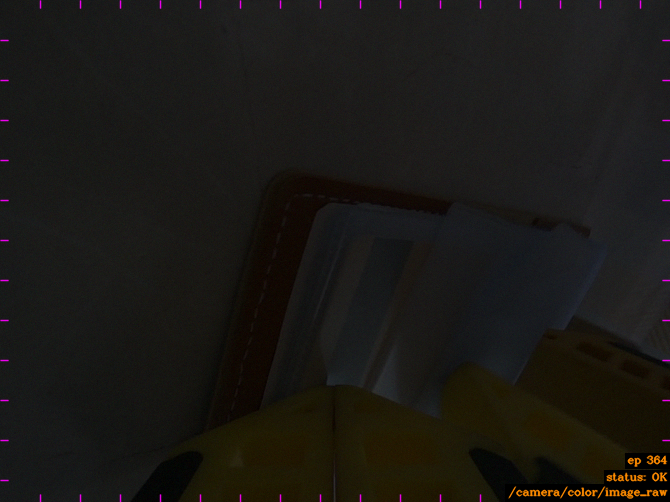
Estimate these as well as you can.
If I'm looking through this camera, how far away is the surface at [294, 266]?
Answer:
76mm
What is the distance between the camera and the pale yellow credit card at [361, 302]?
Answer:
96mm
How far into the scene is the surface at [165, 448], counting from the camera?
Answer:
81mm
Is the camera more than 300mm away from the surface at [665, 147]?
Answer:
no
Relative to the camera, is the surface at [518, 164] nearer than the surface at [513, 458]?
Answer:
no
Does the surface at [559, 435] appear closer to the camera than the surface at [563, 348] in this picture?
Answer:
yes
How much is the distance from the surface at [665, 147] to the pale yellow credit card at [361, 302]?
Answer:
193mm
